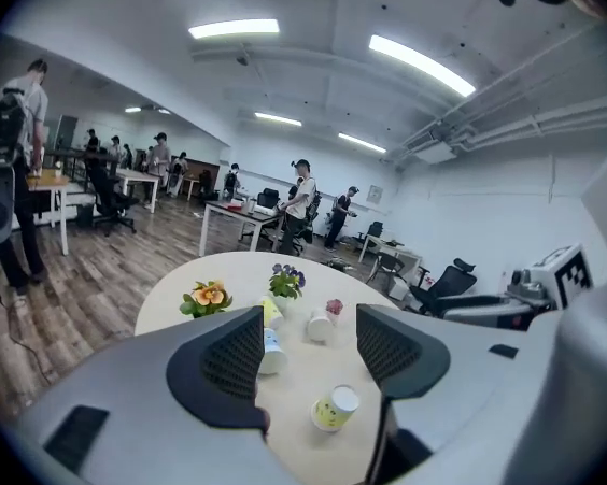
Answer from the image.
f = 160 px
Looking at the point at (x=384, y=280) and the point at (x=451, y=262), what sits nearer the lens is the point at (x=451, y=262).
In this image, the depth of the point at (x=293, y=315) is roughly 0.51 metres.
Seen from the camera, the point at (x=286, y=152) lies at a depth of 4.61 metres.
